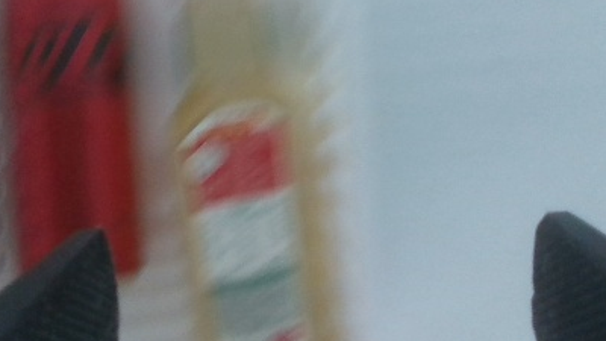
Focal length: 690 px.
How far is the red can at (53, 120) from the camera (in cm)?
27.3
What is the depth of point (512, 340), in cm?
33.7
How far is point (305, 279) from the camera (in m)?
0.276
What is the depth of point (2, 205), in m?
0.308
